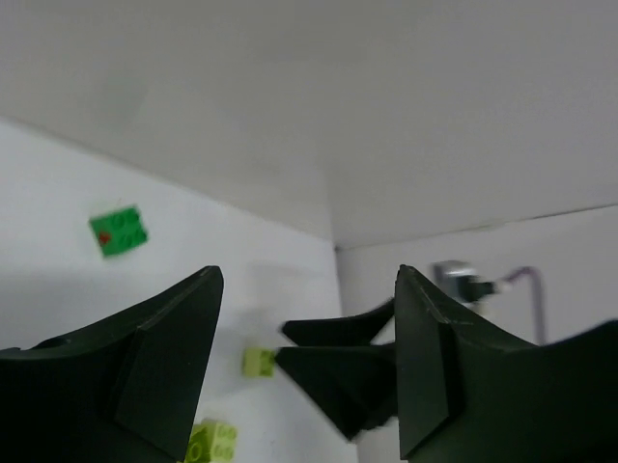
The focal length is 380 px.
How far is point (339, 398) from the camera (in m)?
0.27
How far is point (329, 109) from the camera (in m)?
0.26
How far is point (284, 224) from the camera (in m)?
0.58
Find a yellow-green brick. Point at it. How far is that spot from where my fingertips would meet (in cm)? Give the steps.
Where the fingertips would meet: at (293, 277), depth ~ 14.9 cm
Yellow-green brick: at (259, 363), depth ~ 42.1 cm
Forward = object depth - fingertip depth = 42.1 - 14.9 = 27.2 cm
Right of the fingertips ~ -4.9 cm
Down from the fingertips ~ 12.6 cm
Distance = sqrt(forward**2 + right**2 + down**2) = sqrt(27.2**2 + (-4.9)**2 + 12.6**2) = 30.4 cm
